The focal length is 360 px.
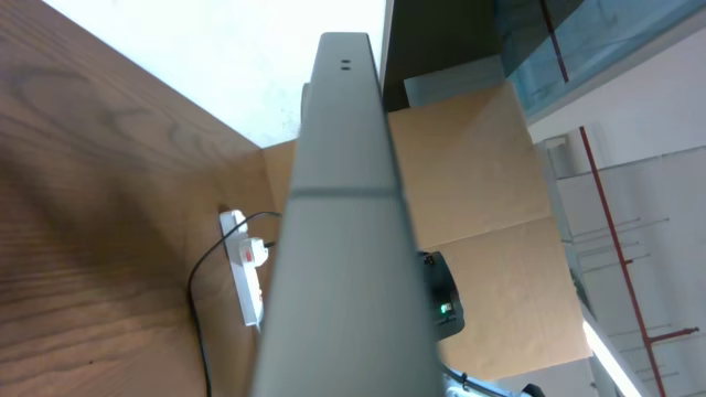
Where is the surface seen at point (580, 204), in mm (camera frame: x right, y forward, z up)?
(2058, 3255, -48)

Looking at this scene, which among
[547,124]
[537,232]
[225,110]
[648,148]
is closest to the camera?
[225,110]

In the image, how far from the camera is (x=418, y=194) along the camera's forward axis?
42.26 inches

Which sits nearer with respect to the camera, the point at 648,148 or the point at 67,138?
the point at 67,138

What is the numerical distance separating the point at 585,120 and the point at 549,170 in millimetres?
1170

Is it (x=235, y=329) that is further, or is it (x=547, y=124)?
(x=547, y=124)

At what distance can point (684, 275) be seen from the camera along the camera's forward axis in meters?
3.06

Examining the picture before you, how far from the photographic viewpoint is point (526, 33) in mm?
3222

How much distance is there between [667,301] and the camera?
3.06 m

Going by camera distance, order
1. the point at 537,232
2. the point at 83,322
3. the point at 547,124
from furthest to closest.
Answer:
the point at 547,124 > the point at 537,232 > the point at 83,322

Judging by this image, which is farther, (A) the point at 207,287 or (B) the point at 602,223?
(B) the point at 602,223

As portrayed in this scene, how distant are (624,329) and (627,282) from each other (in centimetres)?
41.1

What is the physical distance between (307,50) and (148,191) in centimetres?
33.6

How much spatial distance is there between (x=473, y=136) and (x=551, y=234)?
363mm

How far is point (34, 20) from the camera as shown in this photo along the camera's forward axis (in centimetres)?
33.5

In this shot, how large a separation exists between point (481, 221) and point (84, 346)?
966 mm

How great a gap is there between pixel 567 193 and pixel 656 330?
1362 millimetres

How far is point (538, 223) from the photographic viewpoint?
1040 mm

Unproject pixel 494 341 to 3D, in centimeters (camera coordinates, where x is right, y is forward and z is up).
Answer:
(40.3, 103.5, -41.3)

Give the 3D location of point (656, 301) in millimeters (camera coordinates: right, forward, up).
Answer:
(2606, 3069, -887)

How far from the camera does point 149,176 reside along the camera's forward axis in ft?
1.50

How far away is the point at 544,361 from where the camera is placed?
1023 millimetres

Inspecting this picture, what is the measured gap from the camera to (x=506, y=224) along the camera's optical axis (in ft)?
3.44
